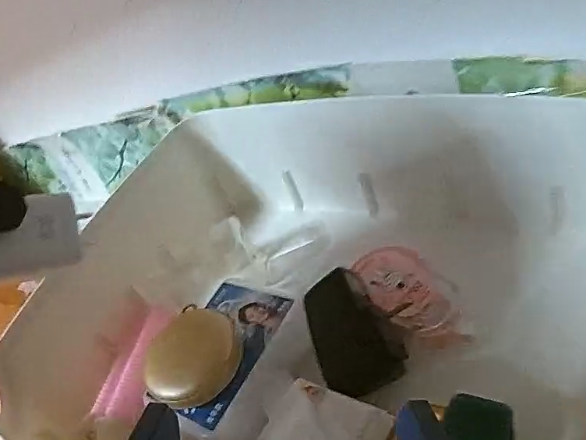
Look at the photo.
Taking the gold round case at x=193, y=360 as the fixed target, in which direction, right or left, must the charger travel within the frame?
right
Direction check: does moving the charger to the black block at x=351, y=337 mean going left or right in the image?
right
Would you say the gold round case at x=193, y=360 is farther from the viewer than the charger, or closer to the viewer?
farther
